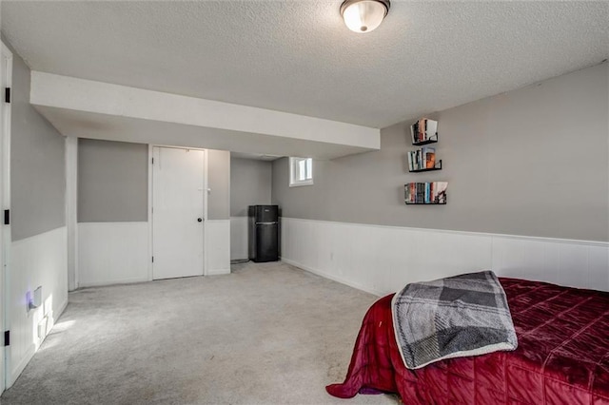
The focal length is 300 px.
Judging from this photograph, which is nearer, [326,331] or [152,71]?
[152,71]

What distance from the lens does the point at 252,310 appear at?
3389mm

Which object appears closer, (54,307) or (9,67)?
(9,67)

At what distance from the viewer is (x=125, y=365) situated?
2207mm

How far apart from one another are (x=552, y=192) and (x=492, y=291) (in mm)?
1201

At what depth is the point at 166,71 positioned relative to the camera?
7.70 ft

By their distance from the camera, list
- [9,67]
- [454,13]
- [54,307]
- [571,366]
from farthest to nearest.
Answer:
[54,307] → [9,67] → [454,13] → [571,366]

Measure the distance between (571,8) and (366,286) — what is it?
11.4ft

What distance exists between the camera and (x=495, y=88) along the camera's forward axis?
2.68m

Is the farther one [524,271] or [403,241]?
[403,241]

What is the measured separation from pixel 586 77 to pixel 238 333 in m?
3.53

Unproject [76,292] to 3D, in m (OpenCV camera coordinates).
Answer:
(-3.07, 1.21, 4.05)

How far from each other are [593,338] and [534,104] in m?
1.99

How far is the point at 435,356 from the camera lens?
1503 mm

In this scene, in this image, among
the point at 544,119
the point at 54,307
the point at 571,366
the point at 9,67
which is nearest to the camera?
the point at 571,366

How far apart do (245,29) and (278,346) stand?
2.35 m

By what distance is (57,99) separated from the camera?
2402 millimetres

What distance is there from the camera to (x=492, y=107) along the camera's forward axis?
285cm

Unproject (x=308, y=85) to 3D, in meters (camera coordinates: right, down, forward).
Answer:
(0.04, -1.02, 2.61)

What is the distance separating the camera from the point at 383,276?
3.96 m

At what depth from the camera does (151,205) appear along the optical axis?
4.74m

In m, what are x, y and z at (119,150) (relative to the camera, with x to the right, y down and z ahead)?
(-2.80, -0.78, 4.55)

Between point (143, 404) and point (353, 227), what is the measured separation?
3296mm
